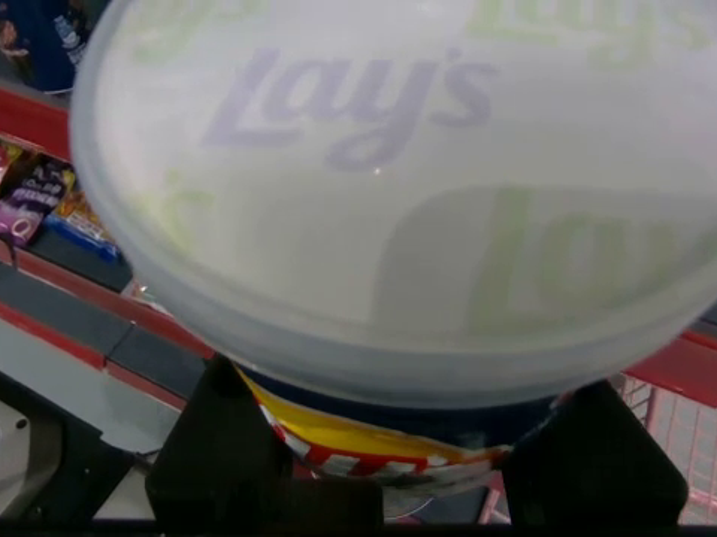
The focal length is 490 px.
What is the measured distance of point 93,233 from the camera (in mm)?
777

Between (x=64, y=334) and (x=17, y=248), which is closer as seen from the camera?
(x=17, y=248)

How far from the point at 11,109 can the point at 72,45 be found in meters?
0.079

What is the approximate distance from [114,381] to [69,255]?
1.613 feet

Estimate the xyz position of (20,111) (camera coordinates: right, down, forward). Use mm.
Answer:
(-253, -118, 360)

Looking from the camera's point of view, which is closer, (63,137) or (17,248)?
(63,137)

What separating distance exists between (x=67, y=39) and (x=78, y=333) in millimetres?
1011

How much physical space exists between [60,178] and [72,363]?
0.543 meters

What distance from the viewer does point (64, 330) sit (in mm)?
1169

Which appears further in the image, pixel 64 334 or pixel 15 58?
pixel 64 334

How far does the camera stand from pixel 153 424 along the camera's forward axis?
1.113 meters

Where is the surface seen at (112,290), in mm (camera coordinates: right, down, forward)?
(-381, 34, 751)

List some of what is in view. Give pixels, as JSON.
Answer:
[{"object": "lidded chip can", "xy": [436, 194]}]

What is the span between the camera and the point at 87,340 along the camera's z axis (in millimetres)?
1154

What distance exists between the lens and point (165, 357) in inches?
44.27

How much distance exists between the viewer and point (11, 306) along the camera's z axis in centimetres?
120.7

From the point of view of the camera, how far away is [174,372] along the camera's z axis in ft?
3.632

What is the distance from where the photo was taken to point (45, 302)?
1207 millimetres
